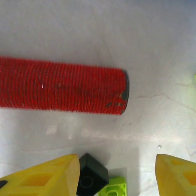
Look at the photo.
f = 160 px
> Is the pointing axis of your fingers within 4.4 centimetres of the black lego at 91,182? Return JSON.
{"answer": false}
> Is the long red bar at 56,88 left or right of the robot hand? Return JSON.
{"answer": "left"}
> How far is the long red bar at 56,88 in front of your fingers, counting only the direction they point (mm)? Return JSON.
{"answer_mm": 37}
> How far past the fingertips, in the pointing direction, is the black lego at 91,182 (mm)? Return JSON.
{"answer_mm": 39}
